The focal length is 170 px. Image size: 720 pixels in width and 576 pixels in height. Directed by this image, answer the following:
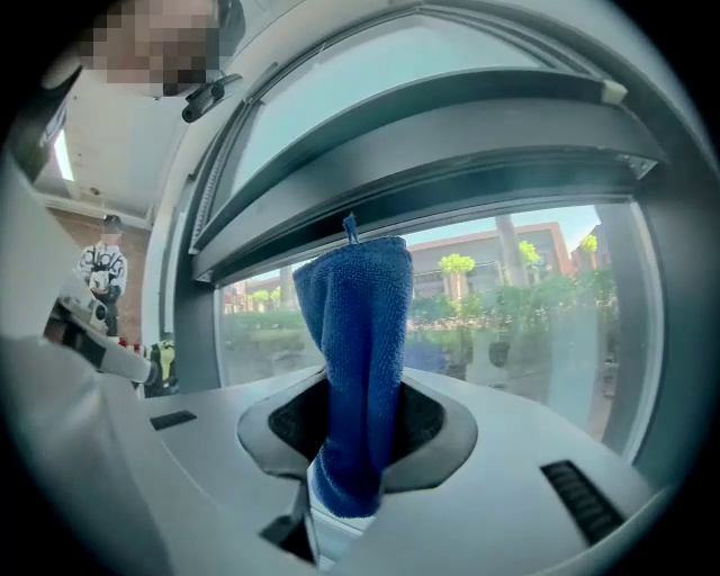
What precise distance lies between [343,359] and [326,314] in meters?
0.023

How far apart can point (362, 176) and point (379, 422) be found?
0.556 ft

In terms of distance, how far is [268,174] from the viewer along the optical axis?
18.2cm

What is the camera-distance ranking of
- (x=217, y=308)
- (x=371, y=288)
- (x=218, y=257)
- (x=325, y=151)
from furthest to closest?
(x=217, y=308), (x=218, y=257), (x=325, y=151), (x=371, y=288)

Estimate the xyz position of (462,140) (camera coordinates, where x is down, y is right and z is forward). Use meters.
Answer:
(-0.107, 0.076, 0.091)

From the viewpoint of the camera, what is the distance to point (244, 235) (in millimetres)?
214

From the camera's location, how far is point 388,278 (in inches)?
3.00

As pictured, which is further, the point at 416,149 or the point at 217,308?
the point at 217,308

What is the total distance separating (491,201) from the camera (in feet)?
0.431

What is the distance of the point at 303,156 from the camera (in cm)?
16.2

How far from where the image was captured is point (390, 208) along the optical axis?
164 mm

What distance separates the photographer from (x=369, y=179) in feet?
0.412

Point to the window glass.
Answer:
(516, 327)

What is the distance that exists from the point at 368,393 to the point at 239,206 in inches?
12.06

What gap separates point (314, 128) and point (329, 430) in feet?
0.830

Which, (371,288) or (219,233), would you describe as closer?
(371,288)

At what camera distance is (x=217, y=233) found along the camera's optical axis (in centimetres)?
27.9

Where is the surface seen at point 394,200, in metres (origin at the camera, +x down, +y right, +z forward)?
(-0.084, 0.034, 0.158)
